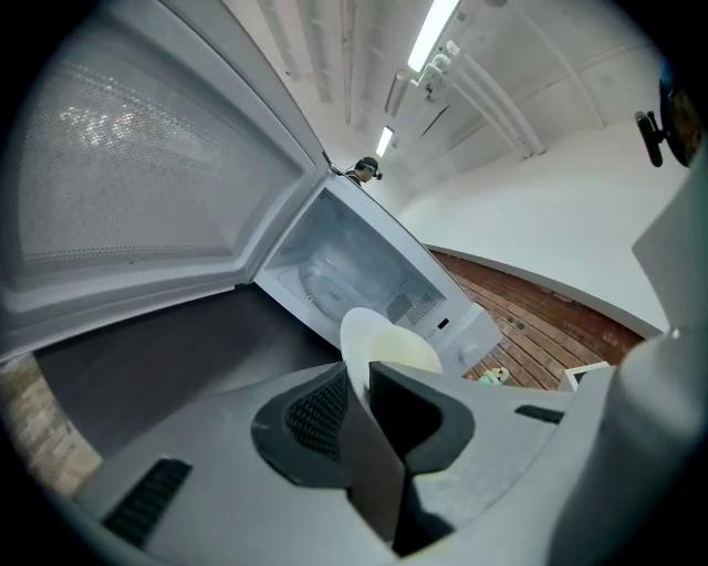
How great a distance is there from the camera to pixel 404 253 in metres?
0.255

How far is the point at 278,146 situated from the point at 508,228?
1.356 meters

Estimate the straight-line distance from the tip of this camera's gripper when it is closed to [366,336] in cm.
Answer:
3.0

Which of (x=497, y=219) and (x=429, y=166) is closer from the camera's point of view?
(x=497, y=219)

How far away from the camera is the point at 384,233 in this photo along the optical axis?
24.9 centimetres

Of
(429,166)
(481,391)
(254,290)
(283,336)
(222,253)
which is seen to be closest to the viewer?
(481,391)

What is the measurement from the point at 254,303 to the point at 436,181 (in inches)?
163.09

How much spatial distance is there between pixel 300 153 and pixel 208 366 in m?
0.249

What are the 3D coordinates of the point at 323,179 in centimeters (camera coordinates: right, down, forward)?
(-4.7, -15.2, 22.6)

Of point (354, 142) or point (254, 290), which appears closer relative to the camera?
point (254, 290)

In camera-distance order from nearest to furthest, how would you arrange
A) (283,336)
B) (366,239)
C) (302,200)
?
(302,200) < (283,336) < (366,239)

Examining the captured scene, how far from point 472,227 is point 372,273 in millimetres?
1269

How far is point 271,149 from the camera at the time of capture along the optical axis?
125mm

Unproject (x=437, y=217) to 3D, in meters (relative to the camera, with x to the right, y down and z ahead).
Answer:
(1.098, -0.848, 2.024)

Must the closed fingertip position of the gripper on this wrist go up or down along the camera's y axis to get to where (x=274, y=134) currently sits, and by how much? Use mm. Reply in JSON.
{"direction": "up", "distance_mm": 181}

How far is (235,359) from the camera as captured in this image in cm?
16.2

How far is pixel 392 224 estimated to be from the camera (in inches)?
9.63

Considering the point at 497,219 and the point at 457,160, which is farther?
the point at 457,160

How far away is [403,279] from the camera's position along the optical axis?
510 millimetres

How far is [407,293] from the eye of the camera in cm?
42.7

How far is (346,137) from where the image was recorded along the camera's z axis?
376.2cm

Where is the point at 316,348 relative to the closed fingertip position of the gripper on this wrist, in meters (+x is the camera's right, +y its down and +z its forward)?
(-0.077, 0.070, 0.175)

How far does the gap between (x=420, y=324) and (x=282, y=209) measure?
0.962 feet

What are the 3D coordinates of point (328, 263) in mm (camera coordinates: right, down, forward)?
(-87, -54, 526)

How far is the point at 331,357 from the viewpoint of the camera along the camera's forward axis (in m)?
0.291

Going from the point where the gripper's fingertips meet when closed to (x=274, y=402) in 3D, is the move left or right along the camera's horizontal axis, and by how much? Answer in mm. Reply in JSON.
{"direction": "left", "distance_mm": 41}

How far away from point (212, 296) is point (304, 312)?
0.497 ft
